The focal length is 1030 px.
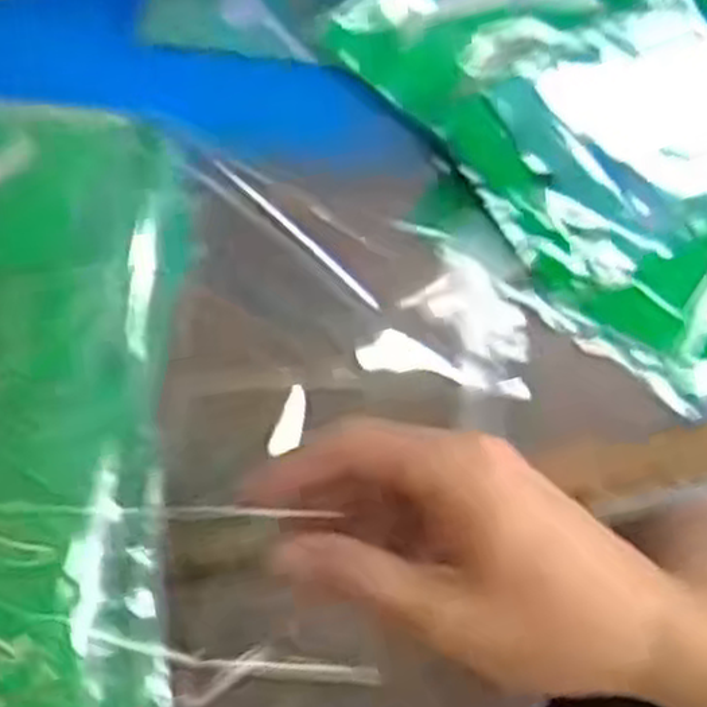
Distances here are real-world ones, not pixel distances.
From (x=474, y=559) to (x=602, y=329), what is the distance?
150 mm

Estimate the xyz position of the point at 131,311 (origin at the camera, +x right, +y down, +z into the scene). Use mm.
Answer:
(-88, -16, 413)

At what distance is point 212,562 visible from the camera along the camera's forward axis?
408 millimetres

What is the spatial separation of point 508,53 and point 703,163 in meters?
0.10

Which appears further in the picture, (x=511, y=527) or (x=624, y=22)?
(x=624, y=22)

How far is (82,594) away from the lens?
0.33 meters

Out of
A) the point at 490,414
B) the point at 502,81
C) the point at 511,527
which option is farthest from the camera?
the point at 502,81

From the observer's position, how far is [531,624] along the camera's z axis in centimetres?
31.5

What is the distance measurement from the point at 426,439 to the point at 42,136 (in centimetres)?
19.3

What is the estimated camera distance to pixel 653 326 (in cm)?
42.8

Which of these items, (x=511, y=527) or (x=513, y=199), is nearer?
(x=511, y=527)

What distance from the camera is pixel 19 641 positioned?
31.7 cm

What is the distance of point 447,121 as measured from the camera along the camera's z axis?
1.536 feet

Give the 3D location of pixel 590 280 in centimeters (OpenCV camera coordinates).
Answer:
(9.9, -3.0, 43.4)

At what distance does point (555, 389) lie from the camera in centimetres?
42.2

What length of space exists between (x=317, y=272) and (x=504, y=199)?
8.7cm

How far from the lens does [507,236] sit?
43.9 cm

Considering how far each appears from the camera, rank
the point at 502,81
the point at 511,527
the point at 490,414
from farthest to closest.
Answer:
the point at 502,81 > the point at 490,414 > the point at 511,527

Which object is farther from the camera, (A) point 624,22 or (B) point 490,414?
(A) point 624,22

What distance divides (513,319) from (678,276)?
0.07m

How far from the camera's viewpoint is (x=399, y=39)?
0.49 m

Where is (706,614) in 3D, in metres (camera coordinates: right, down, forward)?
(0.114, 0.084, 0.322)

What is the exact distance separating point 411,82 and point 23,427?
24.4 centimetres
